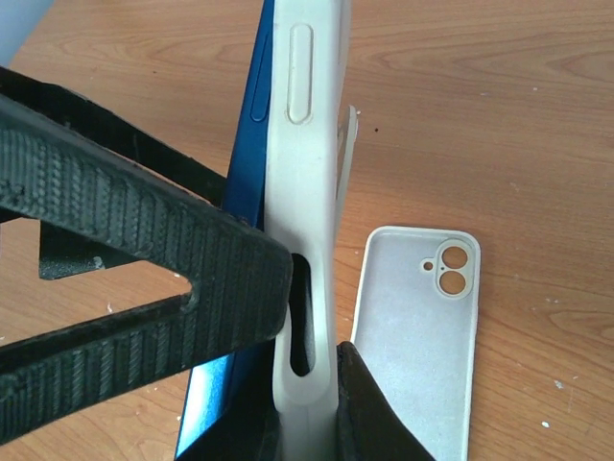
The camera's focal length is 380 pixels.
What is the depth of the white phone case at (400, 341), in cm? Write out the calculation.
True size ≈ 7.5 cm
Edges: (351, 338), (474, 347)
Size in pixels = sqrt((474 - 351)^2 + (347 - 338)^2) = 123 px
Depth = focal length * true size / size in pixels = 380 * 7.5 / 123 = 23.2 cm
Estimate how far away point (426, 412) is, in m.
0.223
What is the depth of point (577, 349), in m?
0.214
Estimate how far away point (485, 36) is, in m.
0.318
